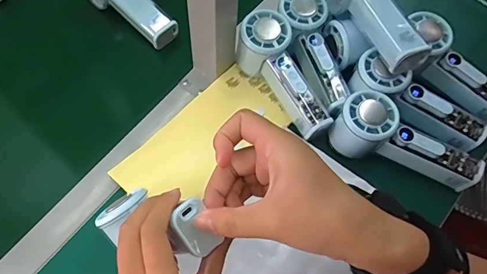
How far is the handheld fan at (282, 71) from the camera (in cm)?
44.9
